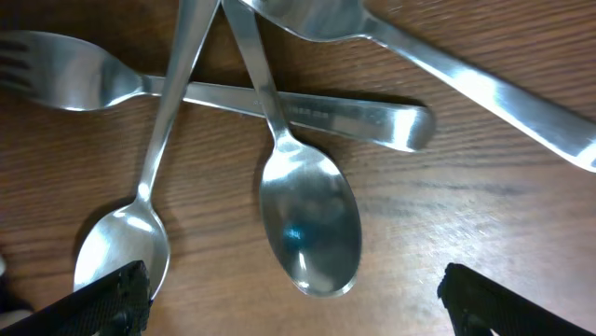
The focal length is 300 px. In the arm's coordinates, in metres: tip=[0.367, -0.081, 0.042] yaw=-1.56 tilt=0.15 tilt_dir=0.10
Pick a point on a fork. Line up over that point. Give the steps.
Fork: at (59, 70)
Where the gripper would land: (296, 226)
Error right in the picture ~ -0.098 m
Error up in the picture ~ 0.064 m
Picture right, in the arm's axes = (cos(yaw), sin(yaw)) = (cos(-1.56), sin(-1.56)) = (0.011, -1.000)
Picture up, in the arm's axes = (-sin(yaw), cos(yaw)) = (1.000, 0.011)
Move = error right * picture right + error up * picture up = -0.098 * (0.011, -1.000) + 0.064 * (1.000, 0.011) = (0.063, 0.099) m
Goal = tip + move = (0.367, -0.081) + (0.063, 0.099) = (0.430, 0.018) m
Distance to move = sqrt(0.063**2 + 0.099**2) = 0.117 m
Lined up to begin with (within 0.02 m)? 0.117 >= 0.02, so no
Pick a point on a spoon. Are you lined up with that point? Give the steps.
Spoon: at (309, 210)
Where the gripper would land: (296, 226)
Error right in the picture ~ 0.006 m
Error up in the picture ~ 0.007 m
Picture right, in the arm's axes = (cos(yaw), sin(yaw)) = (cos(-1.56), sin(-1.56)) = (0.011, -1.000)
Picture up, in the arm's axes = (-sin(yaw), cos(yaw)) = (1.000, 0.011)
Move = error right * picture right + error up * picture up = 0.006 * (0.011, -1.000) + 0.007 * (1.000, 0.011) = (0.007, -0.006) m
Goal = tip + move = (0.367, -0.081) + (0.007, -0.006) = (0.374, -0.087) m
Distance to move = sqrt(0.007**2 + (-0.006)**2) = 0.009 m
Lined up (within 0.02 m)? 0.009 < 0.02, so yes
